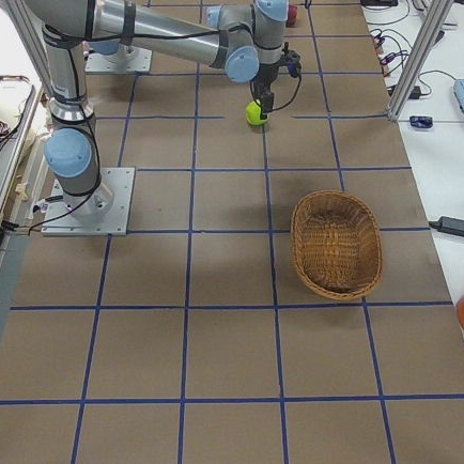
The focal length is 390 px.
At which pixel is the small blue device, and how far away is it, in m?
(419, 122), 1.491 m
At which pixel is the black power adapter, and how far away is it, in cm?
(444, 225), 125.7 cm
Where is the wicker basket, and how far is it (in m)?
(337, 241), 1.141 m
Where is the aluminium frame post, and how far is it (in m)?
(427, 34), 1.134 m
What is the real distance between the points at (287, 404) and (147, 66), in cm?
132.8
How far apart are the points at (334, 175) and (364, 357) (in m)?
0.589
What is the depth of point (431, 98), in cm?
157.6
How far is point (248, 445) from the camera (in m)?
0.897
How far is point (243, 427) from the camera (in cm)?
91.7
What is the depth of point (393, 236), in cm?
116.8
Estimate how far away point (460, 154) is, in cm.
143.4
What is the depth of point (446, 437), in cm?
90.1
